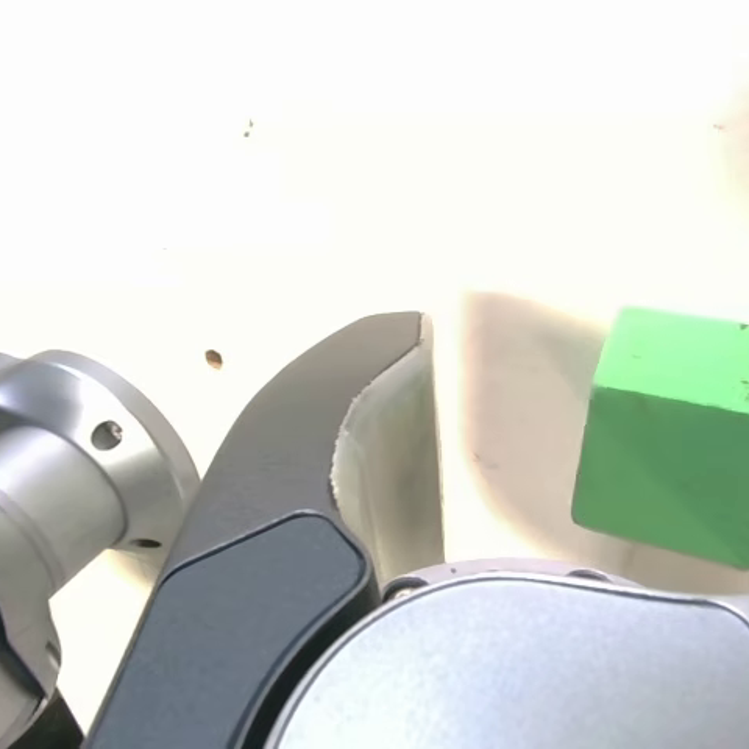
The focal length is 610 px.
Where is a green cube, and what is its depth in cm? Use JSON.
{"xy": [698, 428], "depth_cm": 11.9}
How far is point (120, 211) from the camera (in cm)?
20.2
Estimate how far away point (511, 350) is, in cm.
17.2
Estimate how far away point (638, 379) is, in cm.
12.3
